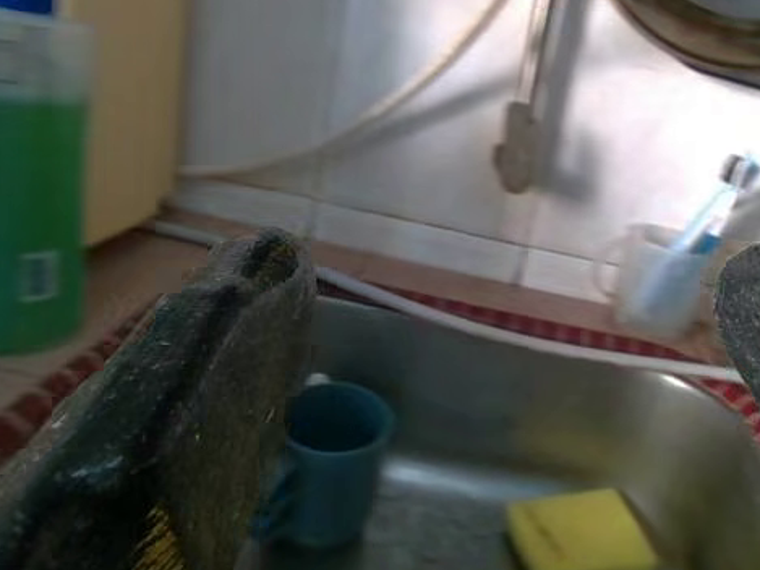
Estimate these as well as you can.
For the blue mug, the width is 6 cm.
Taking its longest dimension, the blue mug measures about 11 cm.
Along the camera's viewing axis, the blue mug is 42 cm out.
